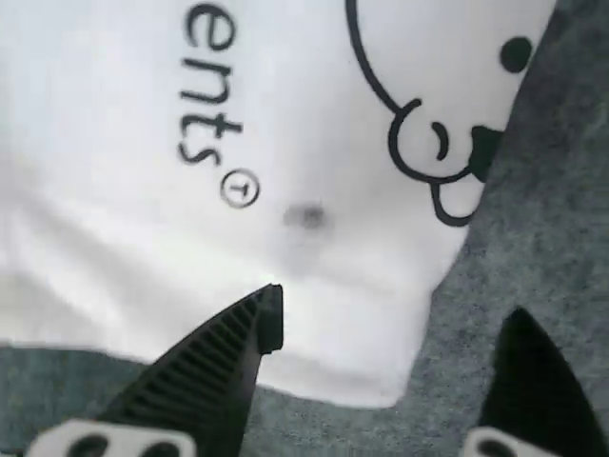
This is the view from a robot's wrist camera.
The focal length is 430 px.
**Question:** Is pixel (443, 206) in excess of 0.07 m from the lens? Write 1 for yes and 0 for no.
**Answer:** 1

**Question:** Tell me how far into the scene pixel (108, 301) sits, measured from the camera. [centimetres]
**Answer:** 17.7 cm

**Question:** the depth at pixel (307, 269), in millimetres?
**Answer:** 170 mm

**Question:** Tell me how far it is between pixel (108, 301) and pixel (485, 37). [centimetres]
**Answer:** 17.0 cm

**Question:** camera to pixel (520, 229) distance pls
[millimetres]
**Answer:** 162 mm

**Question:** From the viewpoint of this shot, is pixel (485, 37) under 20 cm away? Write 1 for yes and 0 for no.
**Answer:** 1

